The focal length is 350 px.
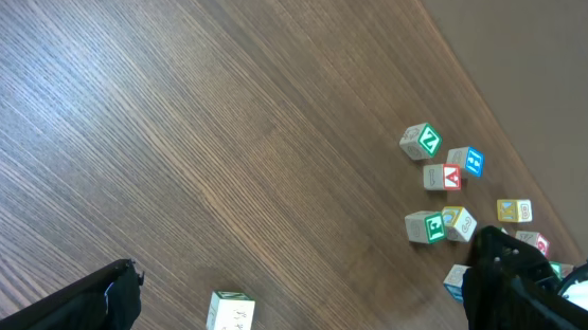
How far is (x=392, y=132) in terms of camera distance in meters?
0.396

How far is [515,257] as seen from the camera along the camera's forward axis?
0.355m

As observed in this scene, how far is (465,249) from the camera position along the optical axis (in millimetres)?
428

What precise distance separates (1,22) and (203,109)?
0.506 feet

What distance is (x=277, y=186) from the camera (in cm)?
33.2

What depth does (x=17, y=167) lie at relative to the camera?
0.824ft

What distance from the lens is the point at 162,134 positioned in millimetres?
294

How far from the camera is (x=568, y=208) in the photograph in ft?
1.640

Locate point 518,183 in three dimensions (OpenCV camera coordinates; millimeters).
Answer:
(327, 27, 485)

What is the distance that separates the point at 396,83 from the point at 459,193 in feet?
0.535

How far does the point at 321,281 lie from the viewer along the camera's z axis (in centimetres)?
34.1

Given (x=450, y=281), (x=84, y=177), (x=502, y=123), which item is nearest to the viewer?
(x=84, y=177)

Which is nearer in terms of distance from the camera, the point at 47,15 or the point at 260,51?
the point at 47,15

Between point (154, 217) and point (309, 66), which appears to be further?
point (309, 66)

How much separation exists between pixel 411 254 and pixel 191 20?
1.105ft

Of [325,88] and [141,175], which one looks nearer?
[141,175]

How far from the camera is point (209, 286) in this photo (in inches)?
11.71

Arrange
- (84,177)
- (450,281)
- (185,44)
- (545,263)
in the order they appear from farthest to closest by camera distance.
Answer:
(450,281) → (545,263) → (185,44) → (84,177)

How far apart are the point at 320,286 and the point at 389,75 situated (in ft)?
0.823

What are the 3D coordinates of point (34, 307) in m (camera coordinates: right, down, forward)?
(-0.050, 0.028, 0.069)

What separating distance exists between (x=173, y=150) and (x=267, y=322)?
175mm

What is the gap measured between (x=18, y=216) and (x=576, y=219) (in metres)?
0.674

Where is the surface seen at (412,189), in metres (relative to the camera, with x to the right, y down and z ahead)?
(0.140, 0.029, 0.401)
